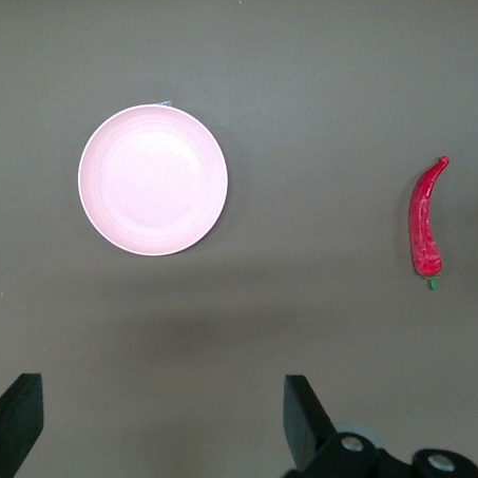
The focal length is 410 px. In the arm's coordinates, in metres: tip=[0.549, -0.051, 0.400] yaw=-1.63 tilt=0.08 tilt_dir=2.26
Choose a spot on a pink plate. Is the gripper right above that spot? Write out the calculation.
Pink plate: pixel (152, 167)
Spot straight below the gripper: (199, 234)
Offset right in the picture ≈ -0.063 m
Offset up in the picture ≈ 0.090 m
Picture right, in the arm's axes = (cos(yaw), sin(yaw)) = (cos(-1.63), sin(-1.63)) = (-0.059, -0.998)
Picture up, in the arm's axes = (-sin(yaw), cos(yaw)) = (0.998, -0.059)
Move = offset right · picture right + offset up · picture up = -0.063 · (-0.059, -0.998) + 0.090 · (0.998, -0.059) = (0.094, 0.058) m
Goal = tip + move = (0.549, -0.051) + (0.094, 0.058) = (0.643, 0.007) m
Distance to move = √(0.094² + 0.058²) = 0.110 m
Lined up (within 0.02 m)? 0.110 ≥ 0.02, so no
